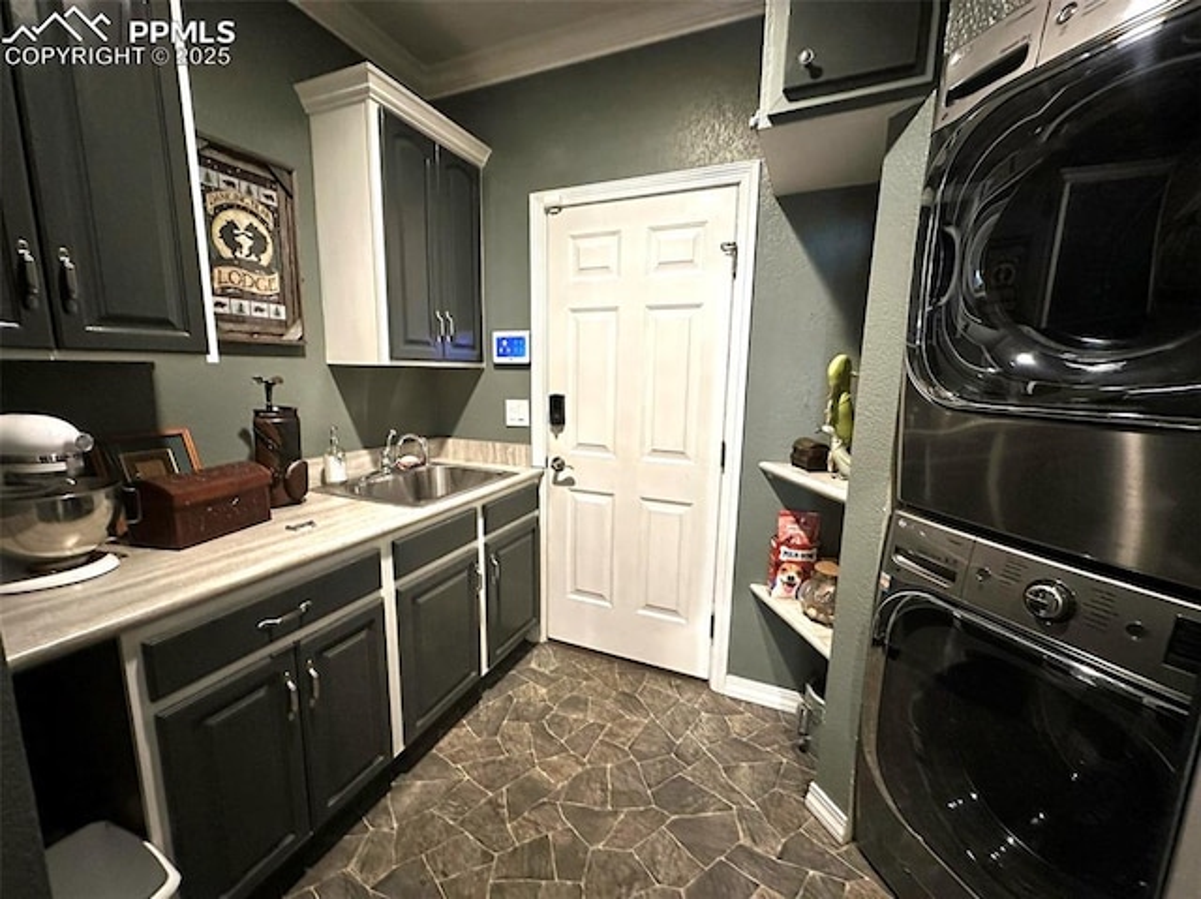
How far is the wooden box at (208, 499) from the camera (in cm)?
126.8
